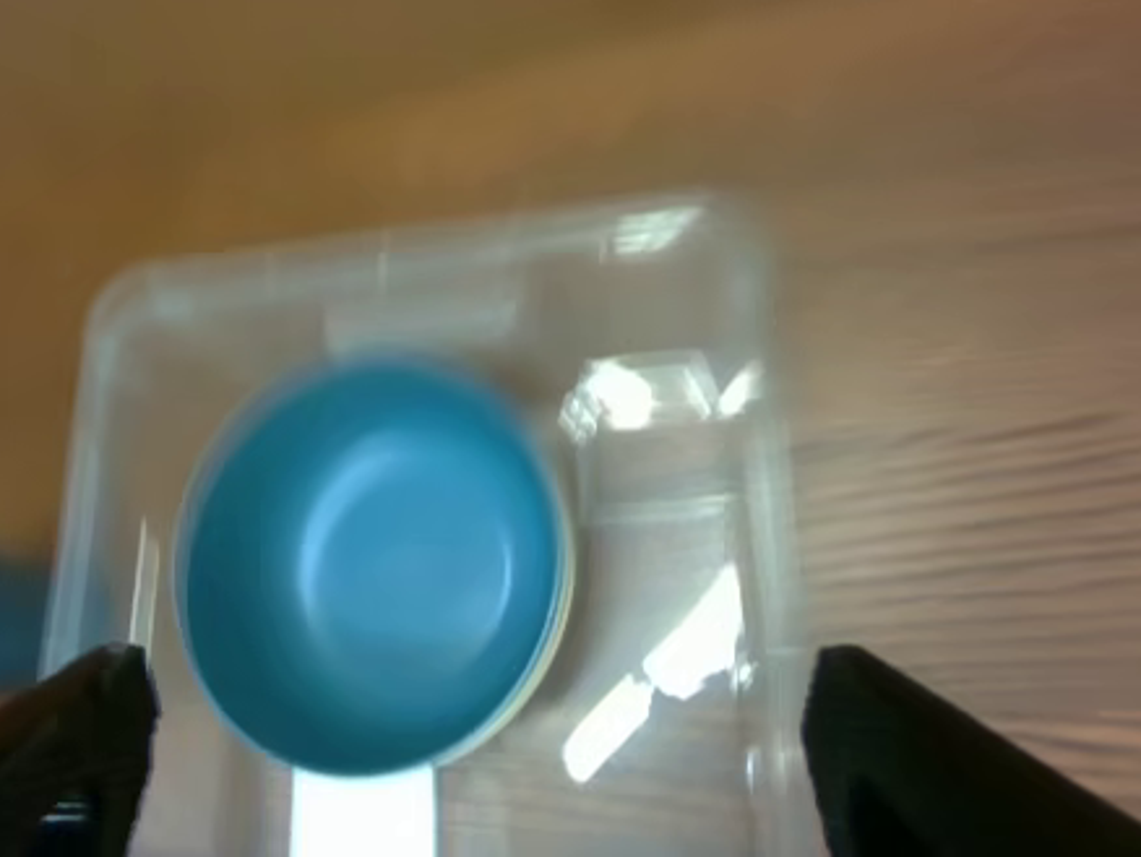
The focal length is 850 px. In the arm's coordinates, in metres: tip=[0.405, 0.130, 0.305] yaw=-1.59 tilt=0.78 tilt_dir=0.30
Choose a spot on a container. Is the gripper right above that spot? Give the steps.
Container: pixel (597, 300)
Spot straight below the gripper: (673, 663)
Gap right in the image ~ -0.014 m
Gap up in the image ~ 0.139 m
Image right, in the arm's axes = (cos(yaw), sin(yaw)) = (cos(-1.59), sin(-1.59)) = (-0.019, -1.000)
Image up, in the arm's axes = (-sin(yaw), cos(yaw)) = (1.000, -0.019)
Move = gap right * image right + gap up * image up = -0.014 * (-0.019, -1.000) + 0.139 * (1.000, -0.019) = (0.139, 0.011) m
New position = tip + move = (0.405, 0.130) + (0.139, 0.011) = (0.544, 0.141) m
Distance to move = sqrt(0.139**2 + 0.011**2) = 0.139 m
Lined up (within 0.02 m)? 0.139 >= 0.02, so no
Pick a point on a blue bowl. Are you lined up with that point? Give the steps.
Blue bowl: pixel (373, 566)
Spot straight below the gripper: (673, 663)
Gap right in the image ~ -0.136 m
Gap up in the image ~ 0.043 m
Image right, in the arm's axes = (cos(yaw), sin(yaw)) = (cos(-1.59), sin(-1.59)) = (-0.019, -1.000)
Image up, in the arm's axes = (-sin(yaw), cos(yaw)) = (1.000, -0.019)
Move = gap right * image right + gap up * image up = -0.136 * (-0.019, -1.000) + 0.043 * (1.000, -0.019) = (0.046, 0.135) m
New position = tip + move = (0.405, 0.130) + (0.046, 0.135) = (0.451, 0.265) m
Distance to move = sqrt(0.046**2 + 0.135**2) = 0.143 m
Lined up (within 0.02 m)? 0.143 >= 0.02, so no
